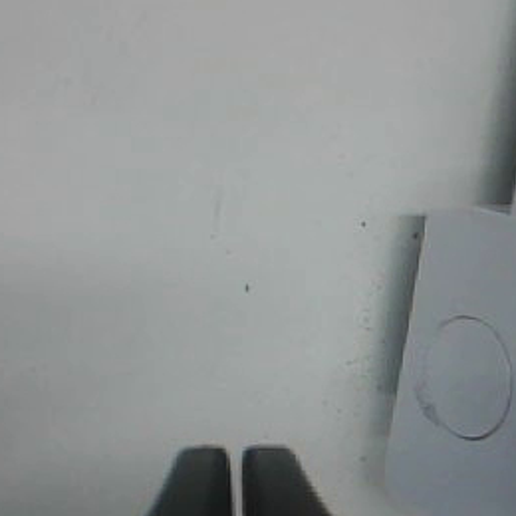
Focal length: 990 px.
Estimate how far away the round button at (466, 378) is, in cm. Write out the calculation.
Real size ≈ 3.4 cm
Opposite edges: (453, 434), (481, 320)
Apparent size = √((481 - 453)² + (434 - 320)²) = 117 px
Depth = focal length × real size / apparent size = 990 × 3.4 / 117 = 28.8 cm
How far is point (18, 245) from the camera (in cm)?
25.9
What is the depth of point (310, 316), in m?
0.312
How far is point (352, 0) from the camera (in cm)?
28.9
